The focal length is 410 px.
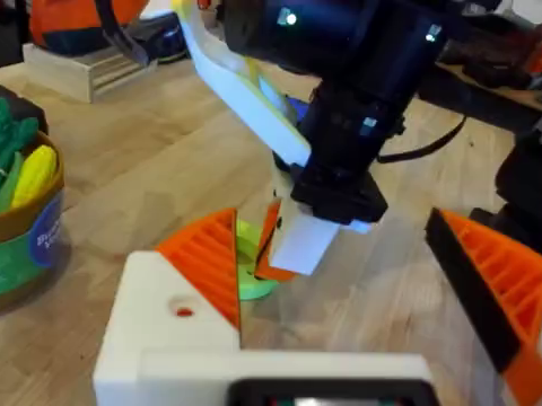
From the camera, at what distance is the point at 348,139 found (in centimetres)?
26.2

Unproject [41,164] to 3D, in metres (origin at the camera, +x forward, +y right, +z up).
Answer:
(0.283, -0.165, 0.028)

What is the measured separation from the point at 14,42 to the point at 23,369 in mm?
3155

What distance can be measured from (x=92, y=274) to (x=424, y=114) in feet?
2.354

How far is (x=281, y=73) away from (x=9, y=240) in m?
0.695

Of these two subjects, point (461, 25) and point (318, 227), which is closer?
point (461, 25)

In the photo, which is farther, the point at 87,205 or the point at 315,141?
the point at 87,205

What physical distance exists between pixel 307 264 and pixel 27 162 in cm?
21.4

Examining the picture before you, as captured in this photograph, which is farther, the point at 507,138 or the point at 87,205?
the point at 507,138

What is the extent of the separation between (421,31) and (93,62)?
0.484 m

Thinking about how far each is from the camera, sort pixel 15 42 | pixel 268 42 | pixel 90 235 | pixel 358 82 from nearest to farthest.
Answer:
pixel 268 42, pixel 358 82, pixel 90 235, pixel 15 42

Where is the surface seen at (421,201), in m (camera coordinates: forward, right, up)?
(0.568, 0.200, 0.002)

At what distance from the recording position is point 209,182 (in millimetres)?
489

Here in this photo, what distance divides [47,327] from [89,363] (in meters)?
0.045

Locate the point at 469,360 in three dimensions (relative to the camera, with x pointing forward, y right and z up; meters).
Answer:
(0.368, 0.170, -0.136)

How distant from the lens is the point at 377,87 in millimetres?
243

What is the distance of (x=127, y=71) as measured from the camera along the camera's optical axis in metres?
0.641

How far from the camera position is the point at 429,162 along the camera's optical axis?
0.668 metres

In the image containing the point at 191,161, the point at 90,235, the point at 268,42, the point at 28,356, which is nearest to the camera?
the point at 268,42

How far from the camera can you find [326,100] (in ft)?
0.862

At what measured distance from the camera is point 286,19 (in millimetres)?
213

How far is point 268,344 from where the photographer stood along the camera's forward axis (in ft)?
1.080

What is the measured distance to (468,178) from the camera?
654 millimetres
